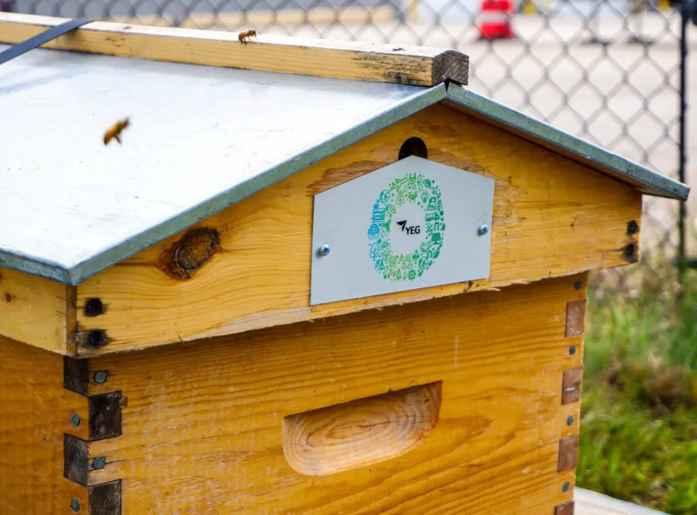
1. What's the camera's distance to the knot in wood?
About 98.5 cm.
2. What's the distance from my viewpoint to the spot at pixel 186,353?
About 105.2 cm.
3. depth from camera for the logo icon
About 111.7 cm.
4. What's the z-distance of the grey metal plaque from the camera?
About 110.2 cm.
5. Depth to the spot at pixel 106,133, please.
About 107.8 cm.
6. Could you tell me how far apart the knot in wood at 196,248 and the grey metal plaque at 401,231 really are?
About 18.7 cm.
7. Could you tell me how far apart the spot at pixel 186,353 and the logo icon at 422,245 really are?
About 20.4 cm.
